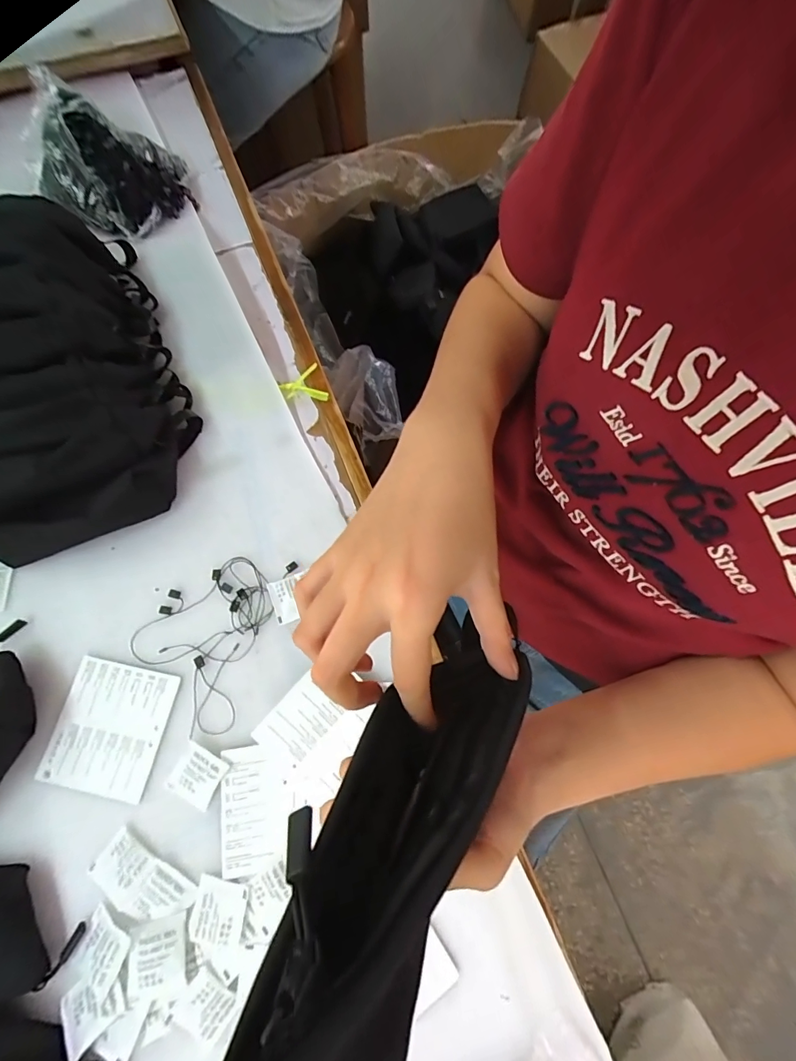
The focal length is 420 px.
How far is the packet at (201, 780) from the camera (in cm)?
34.7
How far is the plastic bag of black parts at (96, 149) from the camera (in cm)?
47.0
